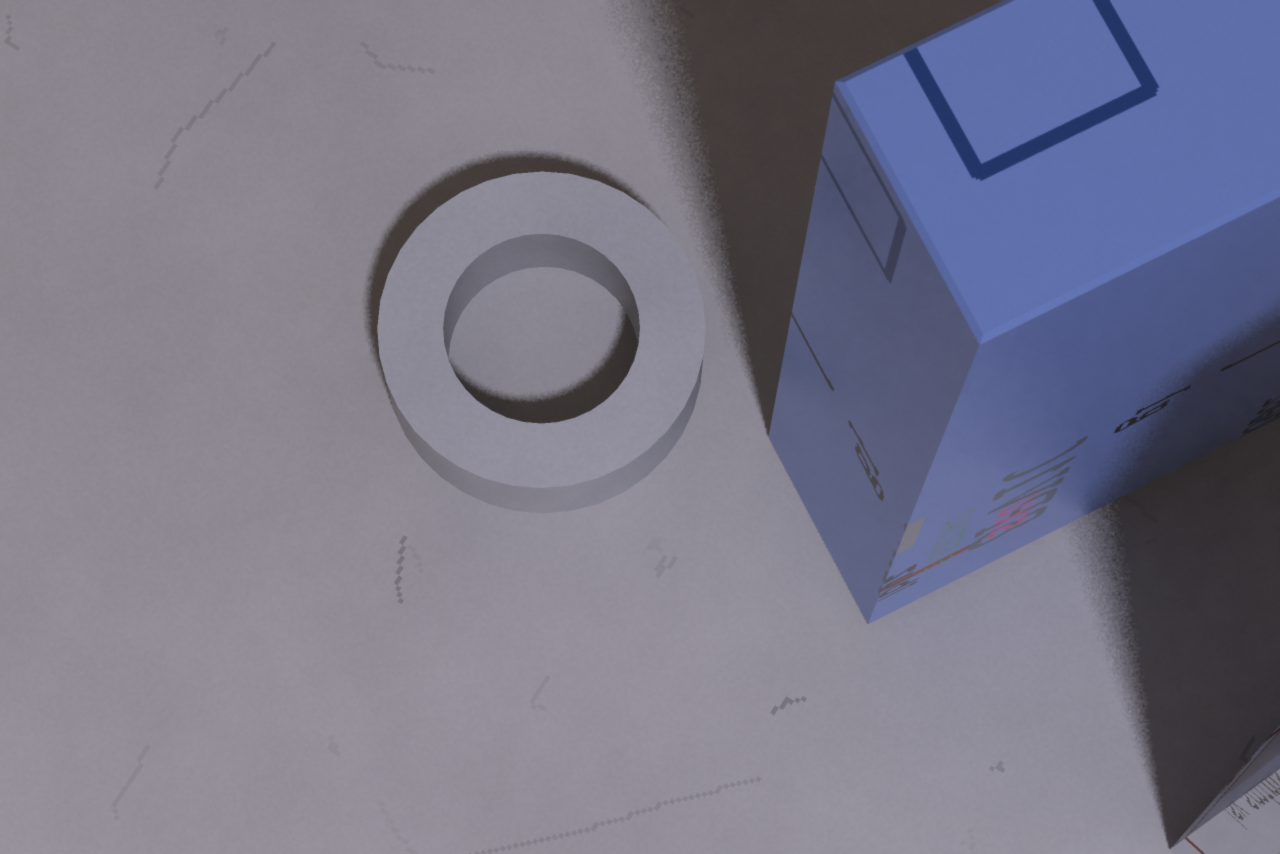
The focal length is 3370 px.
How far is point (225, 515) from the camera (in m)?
0.560
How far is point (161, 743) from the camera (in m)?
0.551
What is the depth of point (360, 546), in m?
0.559
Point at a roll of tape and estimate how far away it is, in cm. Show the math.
Position in the image: (503, 245)
Opposite edges: (501, 177), (587, 506)
Size in the image = sqrt((587 - 501)^2 + (506 - 177)^2) = 340 px
True size: about 5.6 cm
Depth = focal length * true size / size in the image = 3370 * 5.6 / 340 = 55.5 cm
